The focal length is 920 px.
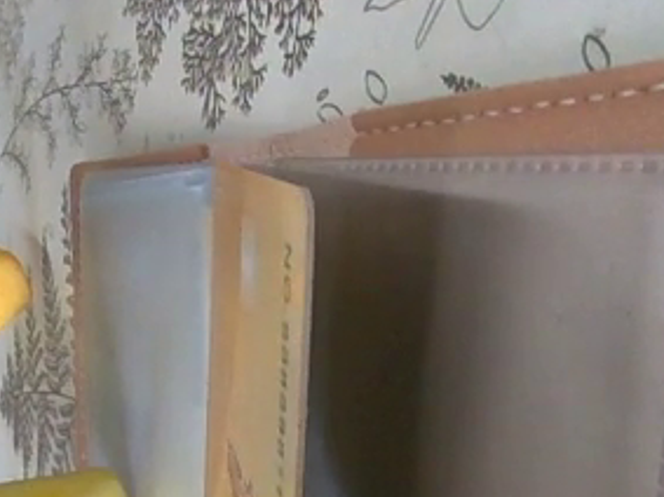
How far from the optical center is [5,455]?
26.7cm

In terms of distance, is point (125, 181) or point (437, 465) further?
point (125, 181)

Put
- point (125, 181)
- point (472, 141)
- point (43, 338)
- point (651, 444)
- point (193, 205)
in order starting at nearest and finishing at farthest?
point (651, 444) → point (472, 141) → point (193, 205) → point (125, 181) → point (43, 338)

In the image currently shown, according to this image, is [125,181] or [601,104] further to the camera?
[125,181]

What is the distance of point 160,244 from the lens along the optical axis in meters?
0.146

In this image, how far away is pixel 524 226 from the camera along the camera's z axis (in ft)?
0.281

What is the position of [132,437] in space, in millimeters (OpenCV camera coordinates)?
(-35, 33, 156)

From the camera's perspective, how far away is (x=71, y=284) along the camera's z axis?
219mm

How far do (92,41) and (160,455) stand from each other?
4.18 inches

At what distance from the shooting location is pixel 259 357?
0.323ft

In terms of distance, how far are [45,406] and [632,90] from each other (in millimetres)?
192

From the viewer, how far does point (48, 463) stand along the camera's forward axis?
0.229 metres

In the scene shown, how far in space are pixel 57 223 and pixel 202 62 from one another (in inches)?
3.44

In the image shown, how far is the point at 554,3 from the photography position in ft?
0.305

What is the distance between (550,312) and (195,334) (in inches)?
2.64

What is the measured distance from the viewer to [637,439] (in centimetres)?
7.4

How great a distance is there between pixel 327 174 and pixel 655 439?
0.057m

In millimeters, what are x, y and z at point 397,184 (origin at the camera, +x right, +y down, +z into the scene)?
(7, -7, 103)

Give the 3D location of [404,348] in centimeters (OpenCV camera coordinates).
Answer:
(0.8, 1.1, 10.0)

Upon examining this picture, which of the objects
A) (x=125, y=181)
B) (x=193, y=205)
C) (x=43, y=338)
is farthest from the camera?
(x=43, y=338)

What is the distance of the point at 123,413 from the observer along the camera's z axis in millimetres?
160

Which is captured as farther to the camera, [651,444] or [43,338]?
[43,338]

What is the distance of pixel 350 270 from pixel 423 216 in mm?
15
